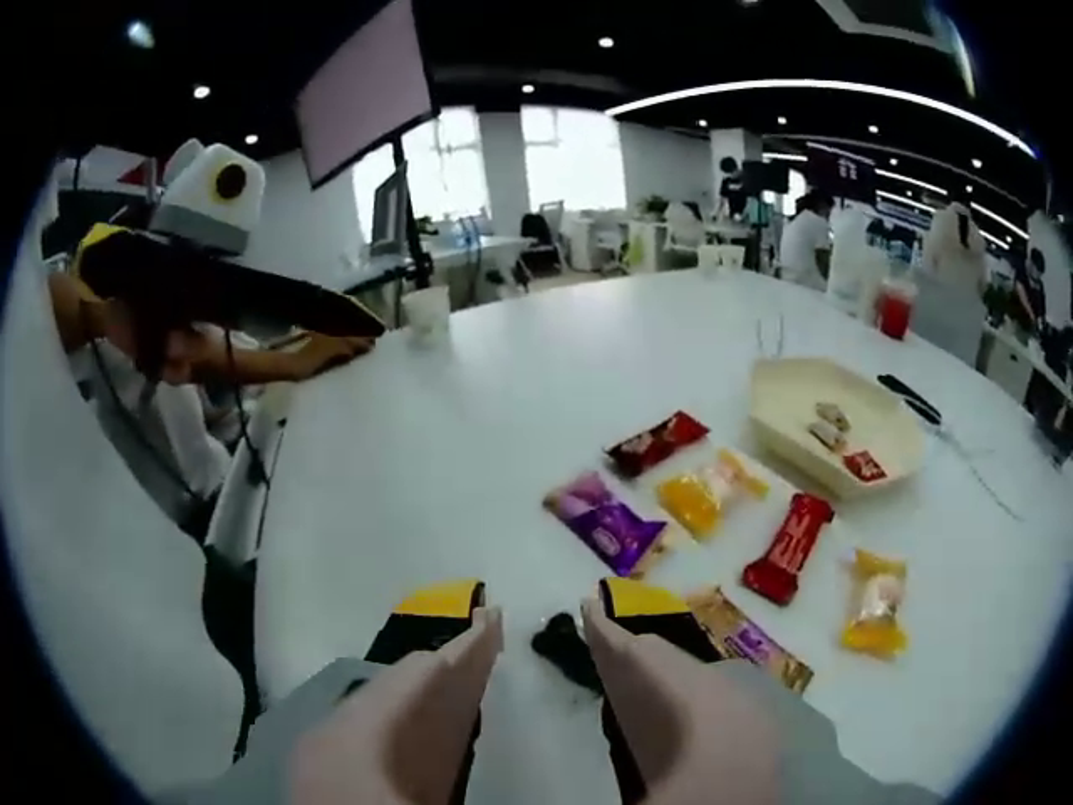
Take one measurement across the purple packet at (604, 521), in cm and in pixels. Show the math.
Actual size ≈ 3.4 cm
Endpoints: (585, 542), (623, 501)
Apparent size = √((623 - 585)² + (542 - 501)²) = 56 px
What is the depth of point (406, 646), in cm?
6.5
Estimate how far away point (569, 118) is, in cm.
396.3
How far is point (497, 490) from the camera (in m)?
0.254
